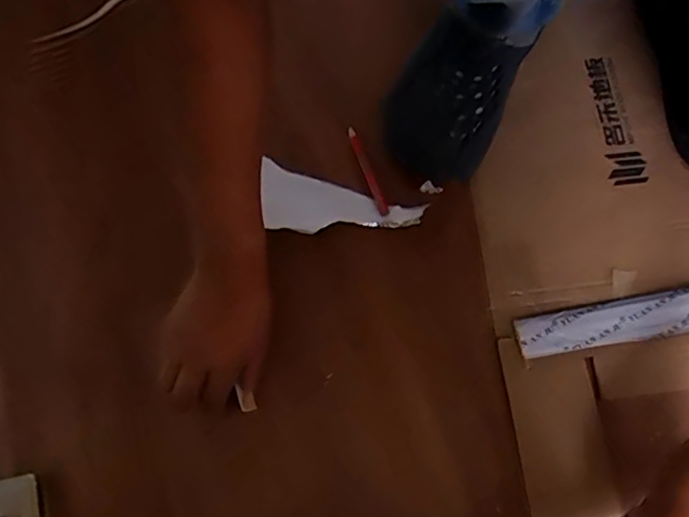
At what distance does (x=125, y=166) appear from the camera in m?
0.62

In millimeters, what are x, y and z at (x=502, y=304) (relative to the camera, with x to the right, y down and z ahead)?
(163, 47, 553)

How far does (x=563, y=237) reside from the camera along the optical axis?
567mm

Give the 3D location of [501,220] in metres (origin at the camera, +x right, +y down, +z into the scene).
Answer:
(0.169, -0.040, 0.575)

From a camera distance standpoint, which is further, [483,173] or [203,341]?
[483,173]

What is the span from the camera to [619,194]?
0.57m

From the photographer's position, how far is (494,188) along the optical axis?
0.58m

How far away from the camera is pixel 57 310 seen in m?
0.63

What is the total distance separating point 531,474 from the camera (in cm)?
51.6

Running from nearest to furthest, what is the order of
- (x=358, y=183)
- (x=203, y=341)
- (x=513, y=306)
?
(x=203, y=341)
(x=513, y=306)
(x=358, y=183)

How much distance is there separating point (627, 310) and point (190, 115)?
506 millimetres

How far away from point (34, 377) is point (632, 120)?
71.8cm

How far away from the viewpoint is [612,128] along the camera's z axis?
1.933 ft

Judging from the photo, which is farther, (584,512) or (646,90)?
(646,90)

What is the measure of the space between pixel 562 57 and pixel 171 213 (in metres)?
0.49

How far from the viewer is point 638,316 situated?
52.3 cm

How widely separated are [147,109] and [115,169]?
7.5 cm

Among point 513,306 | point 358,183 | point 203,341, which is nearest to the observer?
point 203,341

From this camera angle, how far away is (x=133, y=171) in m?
0.62

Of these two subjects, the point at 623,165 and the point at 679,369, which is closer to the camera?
the point at 679,369

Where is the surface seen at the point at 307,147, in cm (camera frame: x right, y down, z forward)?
(-4.0, -12.3, 60.8)

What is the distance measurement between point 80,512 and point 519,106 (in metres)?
0.61

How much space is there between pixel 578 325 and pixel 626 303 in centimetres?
5.6
